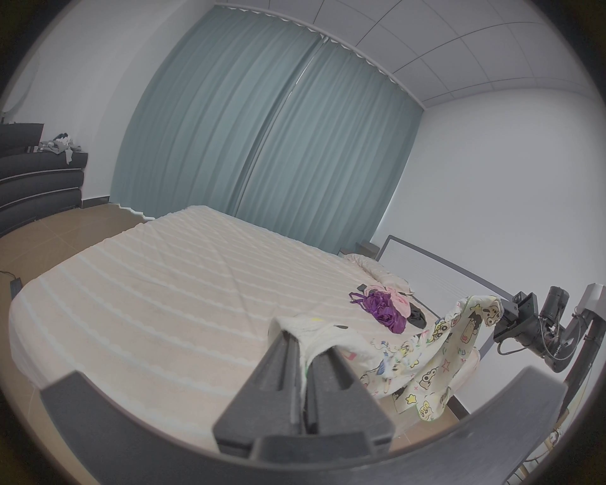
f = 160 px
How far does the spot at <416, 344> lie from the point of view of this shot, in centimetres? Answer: 17.6 centimetres.
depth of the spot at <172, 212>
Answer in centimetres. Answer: 143.2 centimetres.
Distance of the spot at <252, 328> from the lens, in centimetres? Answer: 37.3 centimetres.
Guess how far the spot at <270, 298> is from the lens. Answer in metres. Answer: 0.535 metres.
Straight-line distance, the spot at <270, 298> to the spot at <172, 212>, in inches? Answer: 63.9 inches.
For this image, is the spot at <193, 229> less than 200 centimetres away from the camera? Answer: Yes.
